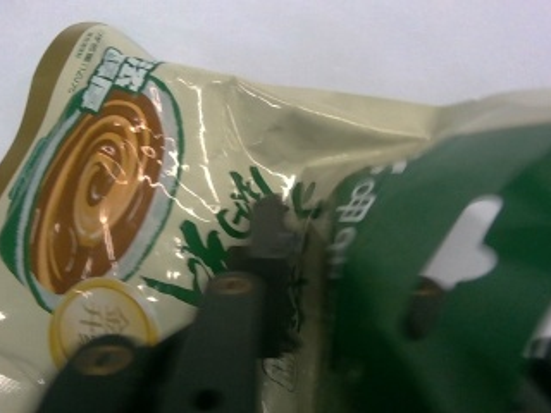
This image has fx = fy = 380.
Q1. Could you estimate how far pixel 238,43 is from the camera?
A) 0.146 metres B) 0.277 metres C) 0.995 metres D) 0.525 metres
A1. A

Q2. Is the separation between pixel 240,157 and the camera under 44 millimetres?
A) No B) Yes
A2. A

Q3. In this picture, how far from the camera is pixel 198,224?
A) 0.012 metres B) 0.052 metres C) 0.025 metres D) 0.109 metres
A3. D

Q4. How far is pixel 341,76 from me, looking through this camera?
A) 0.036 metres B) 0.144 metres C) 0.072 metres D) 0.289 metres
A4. B

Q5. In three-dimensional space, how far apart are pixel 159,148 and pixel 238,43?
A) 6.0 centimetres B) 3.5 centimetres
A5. A

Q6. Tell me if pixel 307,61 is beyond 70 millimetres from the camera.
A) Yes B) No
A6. A

